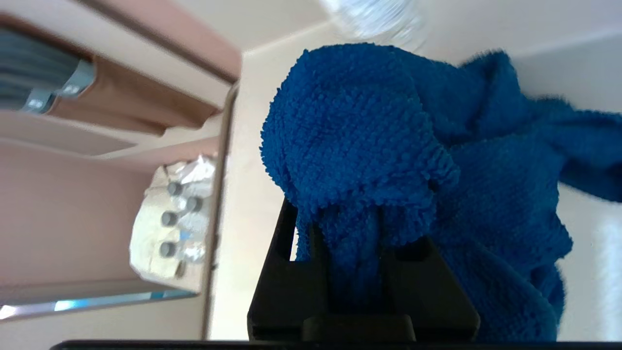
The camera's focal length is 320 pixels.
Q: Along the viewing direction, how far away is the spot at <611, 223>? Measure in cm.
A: 19.2
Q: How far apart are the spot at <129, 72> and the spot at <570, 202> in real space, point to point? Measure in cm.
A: 50.9
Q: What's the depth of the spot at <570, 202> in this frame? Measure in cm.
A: 19.9
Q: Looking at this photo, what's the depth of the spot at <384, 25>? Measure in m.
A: 0.228
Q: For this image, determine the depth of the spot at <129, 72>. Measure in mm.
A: 436
